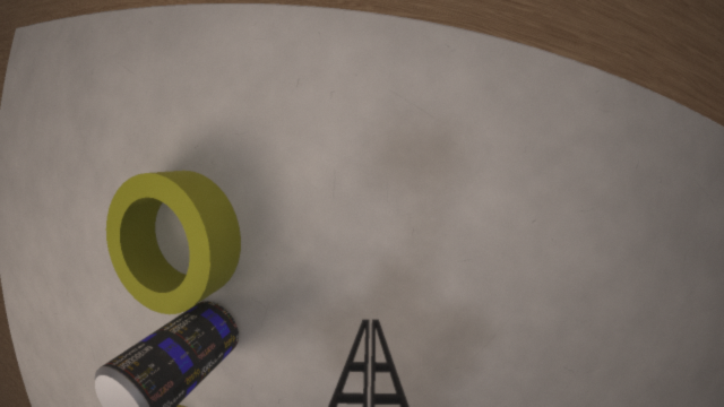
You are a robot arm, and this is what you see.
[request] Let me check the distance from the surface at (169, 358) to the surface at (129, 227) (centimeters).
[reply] 12.2
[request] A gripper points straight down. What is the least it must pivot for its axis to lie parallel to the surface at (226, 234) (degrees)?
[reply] 0
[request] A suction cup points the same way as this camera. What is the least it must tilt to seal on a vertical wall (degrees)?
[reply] 79
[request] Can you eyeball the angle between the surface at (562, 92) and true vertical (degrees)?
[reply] 90
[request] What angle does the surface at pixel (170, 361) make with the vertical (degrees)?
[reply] 0
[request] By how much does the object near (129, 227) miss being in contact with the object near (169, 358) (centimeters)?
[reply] 0.5
